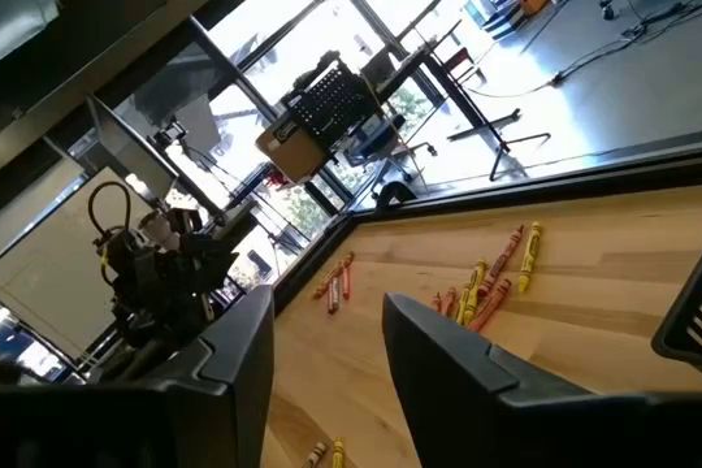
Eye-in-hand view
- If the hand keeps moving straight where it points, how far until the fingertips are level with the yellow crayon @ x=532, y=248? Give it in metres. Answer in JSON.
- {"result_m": 0.269}
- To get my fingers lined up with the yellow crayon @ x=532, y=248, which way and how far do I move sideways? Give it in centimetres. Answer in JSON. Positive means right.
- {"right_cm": 20.7}
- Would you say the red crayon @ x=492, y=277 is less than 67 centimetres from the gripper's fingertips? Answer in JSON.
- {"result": true}
